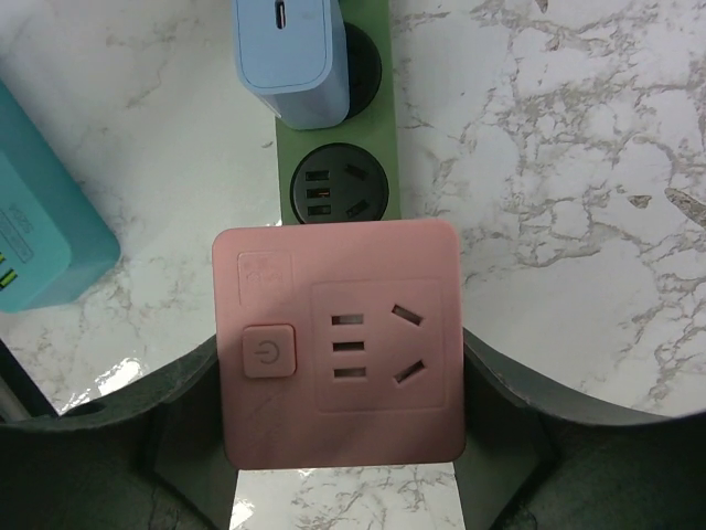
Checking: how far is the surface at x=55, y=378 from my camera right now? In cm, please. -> about 22.6 centimeters
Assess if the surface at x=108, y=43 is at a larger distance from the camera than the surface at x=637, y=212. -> yes
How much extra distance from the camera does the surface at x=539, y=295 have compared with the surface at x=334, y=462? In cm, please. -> about 8.2 centimeters
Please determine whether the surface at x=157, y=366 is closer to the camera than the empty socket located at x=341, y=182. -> no
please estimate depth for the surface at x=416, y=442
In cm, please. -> about 10.3 centimeters
